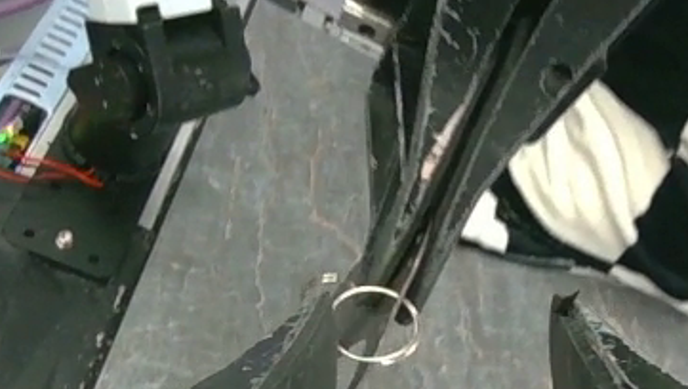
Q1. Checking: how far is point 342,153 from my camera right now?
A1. 69.3 centimetres.

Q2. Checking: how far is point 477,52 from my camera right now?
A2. 21.0 centimetres.

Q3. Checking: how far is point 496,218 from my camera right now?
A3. 71.3 centimetres.

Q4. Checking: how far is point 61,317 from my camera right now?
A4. 51.5 centimetres.

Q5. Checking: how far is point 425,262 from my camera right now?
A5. 22.3 centimetres.

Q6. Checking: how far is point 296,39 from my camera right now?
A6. 74.7 centimetres.

